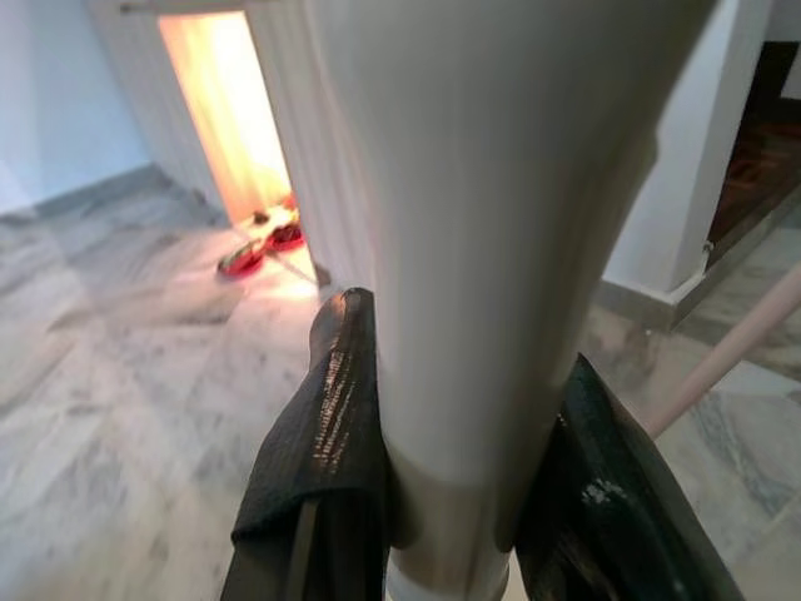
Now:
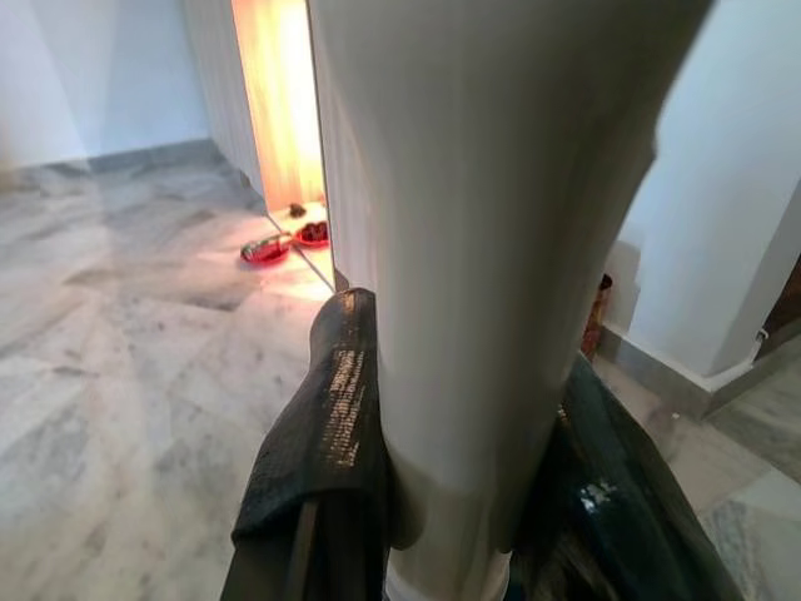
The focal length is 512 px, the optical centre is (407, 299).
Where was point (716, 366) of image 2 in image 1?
[675, 281]
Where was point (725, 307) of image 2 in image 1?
[673, 228]
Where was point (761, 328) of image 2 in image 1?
[706, 241]
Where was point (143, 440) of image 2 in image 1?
[175, 455]
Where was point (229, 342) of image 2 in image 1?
[231, 351]
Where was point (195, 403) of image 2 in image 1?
[215, 412]
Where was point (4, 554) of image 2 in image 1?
[75, 580]
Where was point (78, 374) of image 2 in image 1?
[92, 411]
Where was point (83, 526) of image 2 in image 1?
[142, 541]
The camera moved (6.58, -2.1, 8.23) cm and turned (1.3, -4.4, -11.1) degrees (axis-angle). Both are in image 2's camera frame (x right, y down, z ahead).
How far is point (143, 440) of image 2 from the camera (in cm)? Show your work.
Match in image 1: (175, 455)
Lens distortion: small
Corrected for the turn = (175, 455) rotated by (-1.3, 4.4, 11.1) degrees = (194, 420)
Parallax in x = 194 - 143 = 51 px
Pixels from centre = 194 - 407 = -213 px
Depth = (focal length * move right - pixels from centre * move ahead) / parallax = (512 * 6.58 - (-213) * 8.23) / 51 = (3368.96 - (-1752.99)) / 51 = 5121.95 / 51 = 100.4 cm
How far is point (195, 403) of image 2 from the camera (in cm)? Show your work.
Match in image 1: (215, 412)
Lens distortion: small
Corrected for the turn = (215, 412) rotated by (-1.3, 4.4, 11.1) degrees = (239, 386)
Parallax in x = 239 - 195 = 44 px
Pixels from centre = 239 - 407 = -168 px
Depth = (focal length * move right - pixels from centre * move ahead) / parallax = (512 * 6.58 - (-168) * 8.23) / 44 = (3368.96 - (-1382.64)) / 44 = 4751.6 / 44 = 108.0 cm
